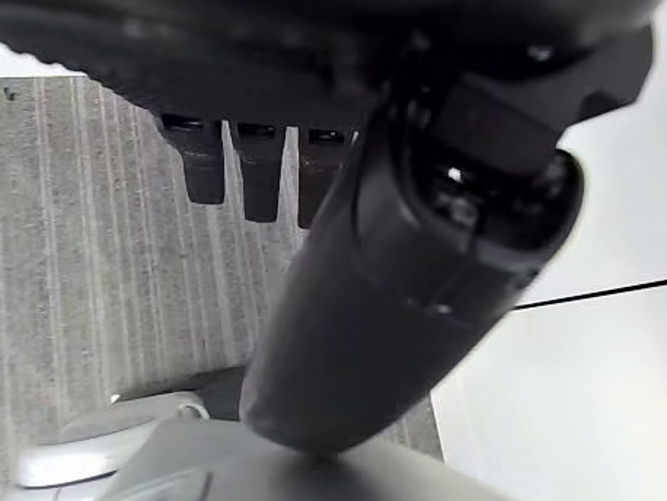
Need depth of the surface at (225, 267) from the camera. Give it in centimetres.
60.7

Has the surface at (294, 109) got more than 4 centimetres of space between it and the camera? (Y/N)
Y

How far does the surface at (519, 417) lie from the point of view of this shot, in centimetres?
47.0

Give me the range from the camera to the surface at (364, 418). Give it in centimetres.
7.2

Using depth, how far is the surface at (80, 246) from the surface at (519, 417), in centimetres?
55.6

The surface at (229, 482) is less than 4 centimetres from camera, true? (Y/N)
N

